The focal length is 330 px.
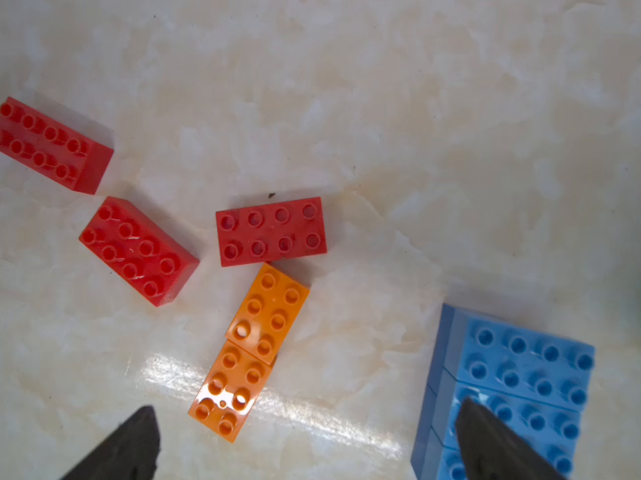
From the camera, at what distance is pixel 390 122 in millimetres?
218

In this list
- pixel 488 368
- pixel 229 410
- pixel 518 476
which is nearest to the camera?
pixel 518 476

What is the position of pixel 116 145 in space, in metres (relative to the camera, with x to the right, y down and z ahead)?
(-0.139, -0.060, 0.221)

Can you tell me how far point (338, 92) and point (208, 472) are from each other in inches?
9.71

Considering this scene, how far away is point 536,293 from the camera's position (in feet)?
0.691

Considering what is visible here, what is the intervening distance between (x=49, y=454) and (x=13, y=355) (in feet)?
0.215

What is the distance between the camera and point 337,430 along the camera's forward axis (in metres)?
0.209

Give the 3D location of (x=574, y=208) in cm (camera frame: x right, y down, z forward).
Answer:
(16.1, -1.9, 21.3)

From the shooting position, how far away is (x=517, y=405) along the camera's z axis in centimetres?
16.9

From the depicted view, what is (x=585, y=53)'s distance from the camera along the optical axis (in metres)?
0.218

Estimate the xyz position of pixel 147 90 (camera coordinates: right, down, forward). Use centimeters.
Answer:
(-11.8, -9.5, 22.2)

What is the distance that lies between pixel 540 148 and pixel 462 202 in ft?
0.193

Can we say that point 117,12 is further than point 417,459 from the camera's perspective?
Yes

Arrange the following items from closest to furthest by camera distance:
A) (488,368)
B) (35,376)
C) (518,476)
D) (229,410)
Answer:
(518,476)
(488,368)
(229,410)
(35,376)

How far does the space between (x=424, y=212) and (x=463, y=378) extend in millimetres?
94

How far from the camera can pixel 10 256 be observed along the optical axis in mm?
218

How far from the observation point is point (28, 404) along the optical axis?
0.213m

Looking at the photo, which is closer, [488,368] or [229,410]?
[488,368]

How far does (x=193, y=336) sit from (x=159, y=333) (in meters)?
0.023

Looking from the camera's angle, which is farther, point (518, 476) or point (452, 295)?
point (452, 295)

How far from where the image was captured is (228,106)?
22.1 centimetres

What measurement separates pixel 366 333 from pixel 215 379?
0.314 feet

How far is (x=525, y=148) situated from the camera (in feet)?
0.707
